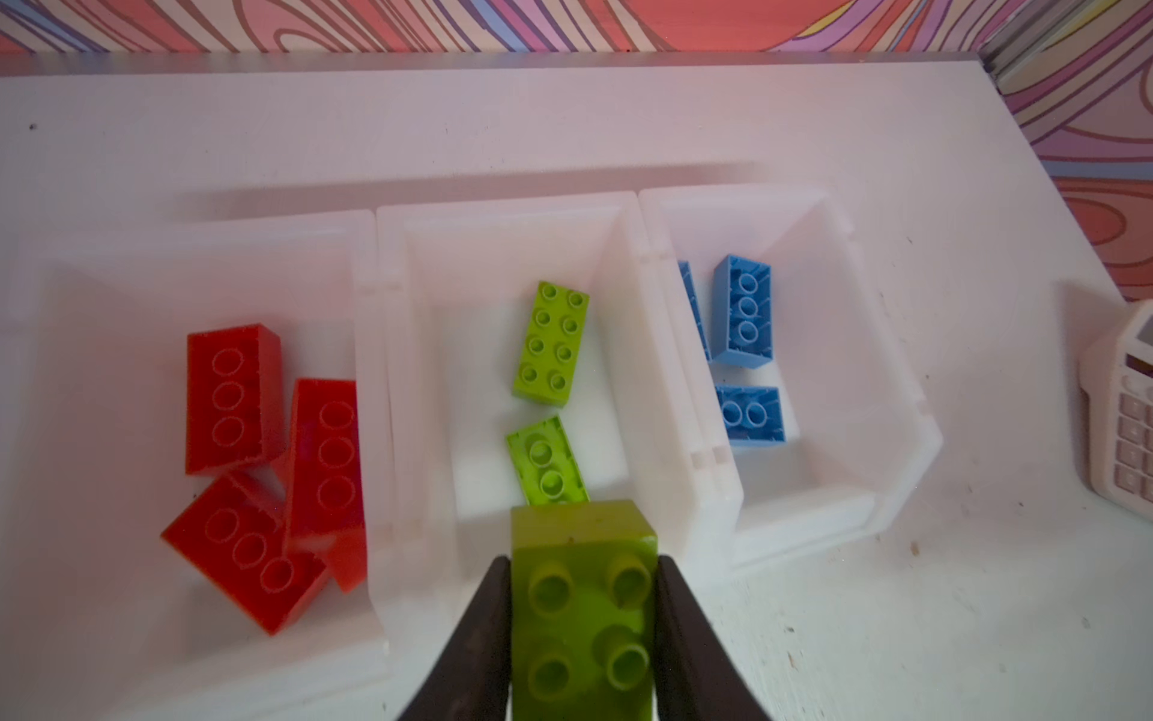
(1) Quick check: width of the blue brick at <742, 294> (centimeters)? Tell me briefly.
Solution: Close to 3.7 centimetres.
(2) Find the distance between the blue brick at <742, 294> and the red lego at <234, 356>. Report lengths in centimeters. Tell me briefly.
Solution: Just about 28.2 centimetres.
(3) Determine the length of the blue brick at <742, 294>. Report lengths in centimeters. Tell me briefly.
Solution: I'd say 6.9 centimetres.
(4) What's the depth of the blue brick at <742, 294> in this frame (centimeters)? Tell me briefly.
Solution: 26.1 centimetres from the camera.
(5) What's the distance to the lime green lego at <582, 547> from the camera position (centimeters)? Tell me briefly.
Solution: 8.0 centimetres, roughly.
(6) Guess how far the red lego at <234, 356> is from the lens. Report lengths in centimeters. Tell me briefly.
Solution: Somewhere near 19.6 centimetres.
